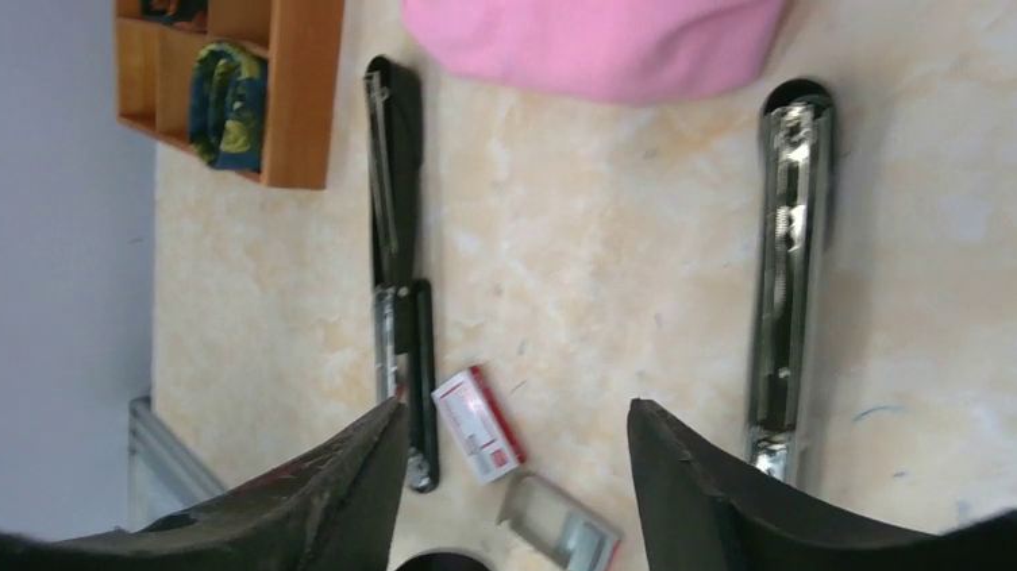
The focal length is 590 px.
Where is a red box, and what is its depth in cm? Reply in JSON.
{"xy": [478, 425], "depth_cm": 36.6}
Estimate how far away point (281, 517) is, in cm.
7.4
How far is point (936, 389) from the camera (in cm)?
23.1
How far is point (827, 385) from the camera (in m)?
0.254
